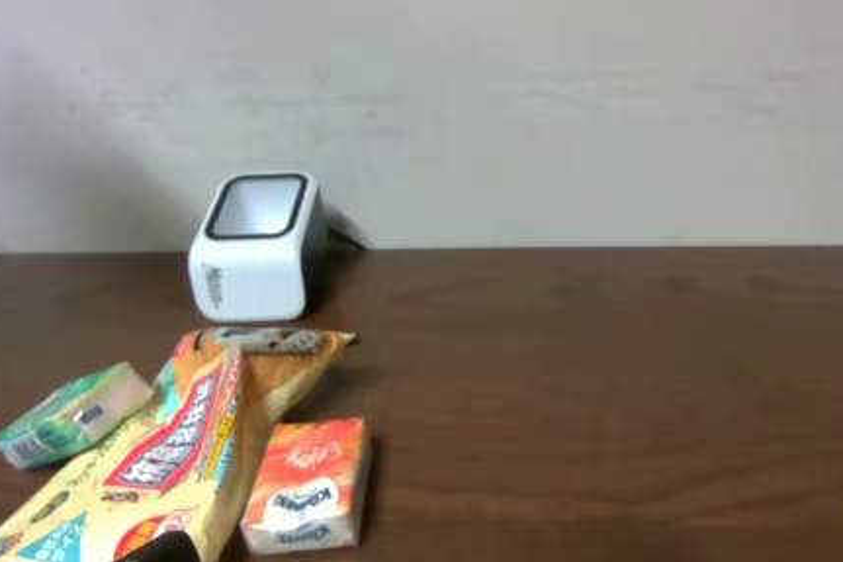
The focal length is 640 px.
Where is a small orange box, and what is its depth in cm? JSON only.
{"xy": [304, 515], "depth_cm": 28.8}
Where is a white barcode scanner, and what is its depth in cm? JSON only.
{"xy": [259, 245], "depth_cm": 47.6}
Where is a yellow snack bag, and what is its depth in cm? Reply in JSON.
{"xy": [159, 480], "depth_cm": 30.1}
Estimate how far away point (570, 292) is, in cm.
52.7
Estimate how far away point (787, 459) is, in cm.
34.4
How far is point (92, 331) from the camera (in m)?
0.498
